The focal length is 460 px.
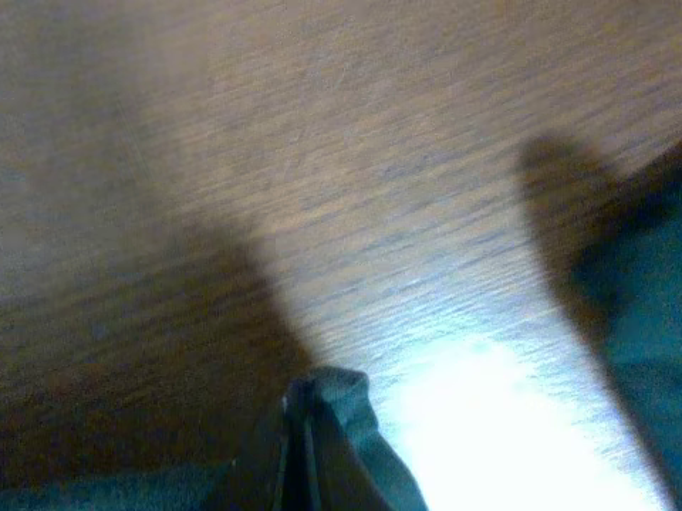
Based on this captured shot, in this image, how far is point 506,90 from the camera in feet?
0.443

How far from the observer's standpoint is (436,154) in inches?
5.28

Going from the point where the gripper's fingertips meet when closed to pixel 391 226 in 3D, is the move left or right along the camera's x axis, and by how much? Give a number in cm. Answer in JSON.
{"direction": "right", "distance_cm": 2.4}

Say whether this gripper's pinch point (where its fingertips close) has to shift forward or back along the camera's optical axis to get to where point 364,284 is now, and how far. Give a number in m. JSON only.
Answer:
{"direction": "forward", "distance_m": 0.041}

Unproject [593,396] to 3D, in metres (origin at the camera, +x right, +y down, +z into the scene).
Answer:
(0.080, 0.045, 0.155)

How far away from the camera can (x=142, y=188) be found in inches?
4.74

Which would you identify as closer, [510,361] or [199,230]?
[199,230]

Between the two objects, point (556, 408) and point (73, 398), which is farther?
point (556, 408)

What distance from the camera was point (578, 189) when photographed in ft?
0.471

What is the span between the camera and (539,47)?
0.442 ft

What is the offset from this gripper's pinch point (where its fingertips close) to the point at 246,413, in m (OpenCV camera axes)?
(-0.018, 0.013, 0.041)

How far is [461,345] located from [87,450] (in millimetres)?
115

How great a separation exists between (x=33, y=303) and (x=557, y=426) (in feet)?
0.535

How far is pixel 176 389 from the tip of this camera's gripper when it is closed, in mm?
52

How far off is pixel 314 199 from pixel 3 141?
8.4 cm

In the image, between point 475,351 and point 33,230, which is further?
point 475,351

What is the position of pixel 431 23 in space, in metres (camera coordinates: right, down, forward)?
(0.024, -0.064, 0.128)

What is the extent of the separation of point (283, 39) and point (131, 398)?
0.359 feet

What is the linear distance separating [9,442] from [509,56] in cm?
18.1

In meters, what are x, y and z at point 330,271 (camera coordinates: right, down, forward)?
(-0.003, 0.005, 0.134)

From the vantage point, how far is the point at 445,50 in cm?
13.0

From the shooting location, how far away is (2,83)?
4.33 inches

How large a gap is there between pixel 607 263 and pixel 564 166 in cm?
3.1

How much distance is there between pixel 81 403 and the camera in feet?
0.412

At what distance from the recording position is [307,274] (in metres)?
0.132
